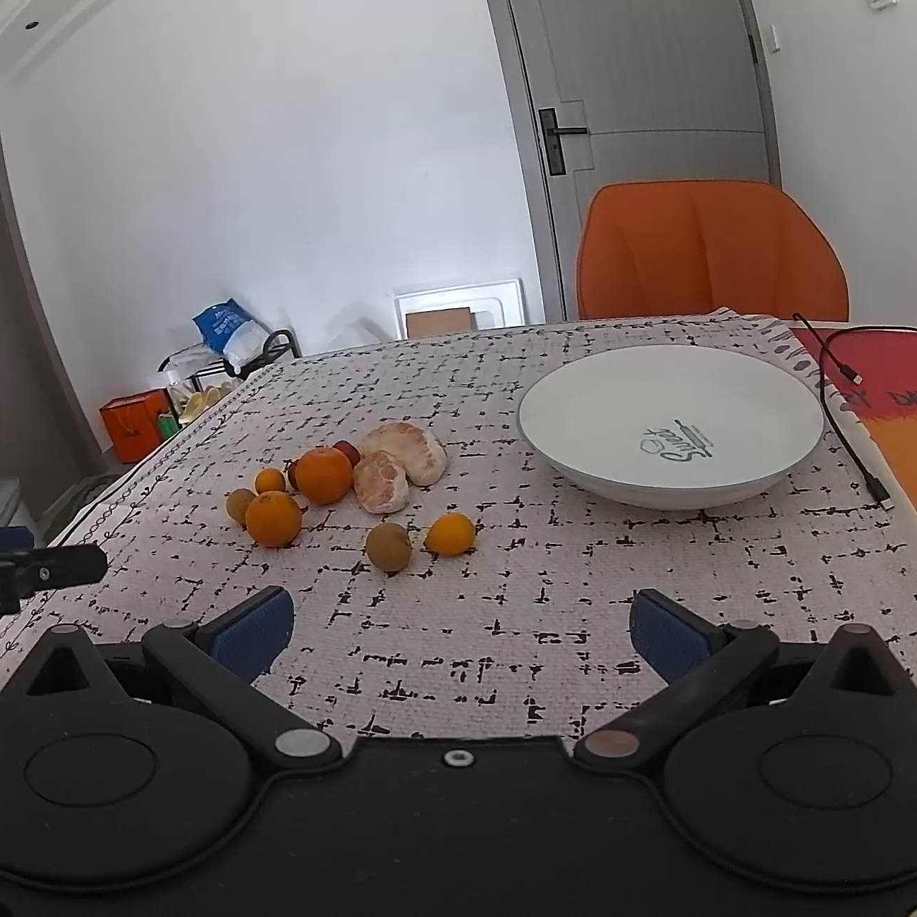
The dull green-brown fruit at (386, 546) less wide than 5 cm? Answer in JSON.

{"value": true}

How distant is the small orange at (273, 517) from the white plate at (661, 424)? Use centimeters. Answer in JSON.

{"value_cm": 27.8}

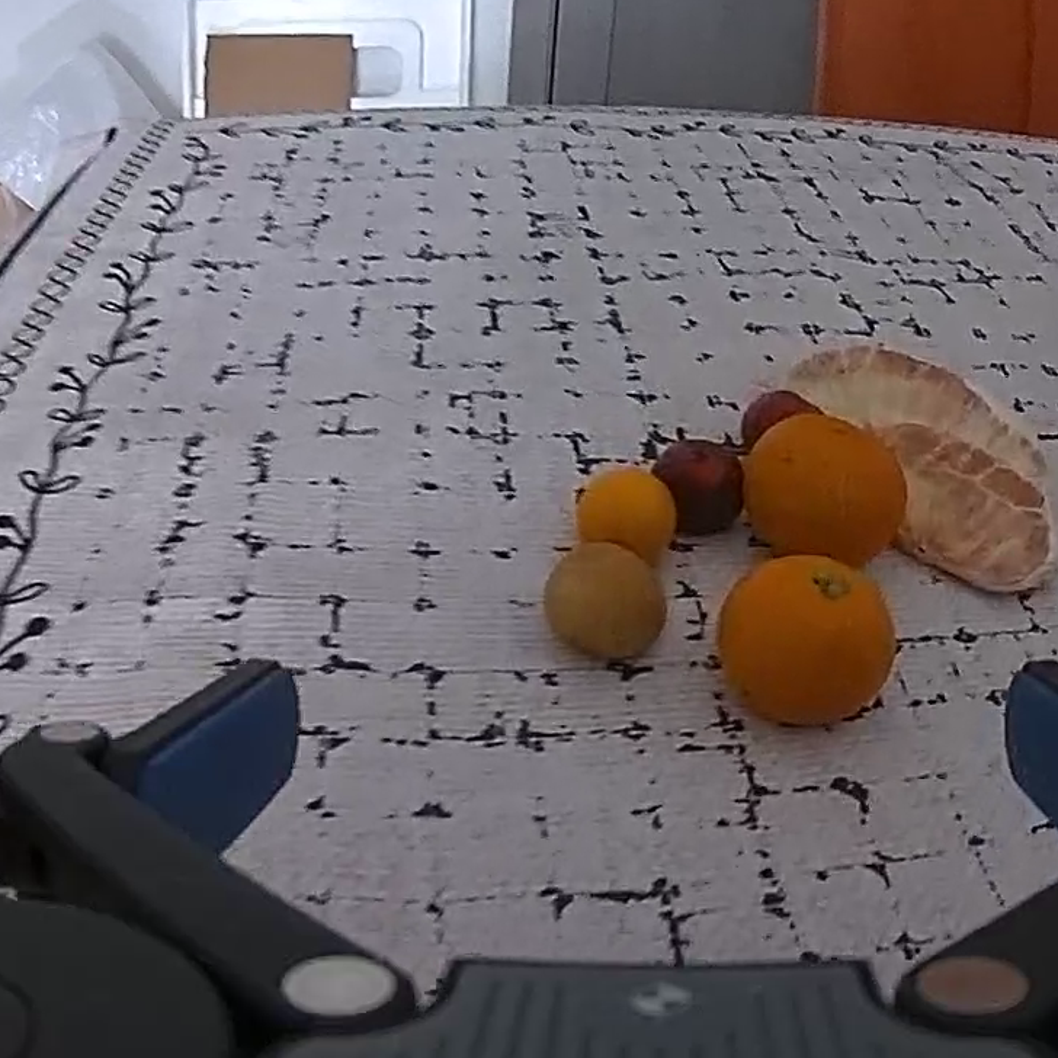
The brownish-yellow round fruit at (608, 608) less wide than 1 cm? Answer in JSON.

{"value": false}

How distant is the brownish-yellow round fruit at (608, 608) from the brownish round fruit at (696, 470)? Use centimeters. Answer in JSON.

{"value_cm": 5.5}

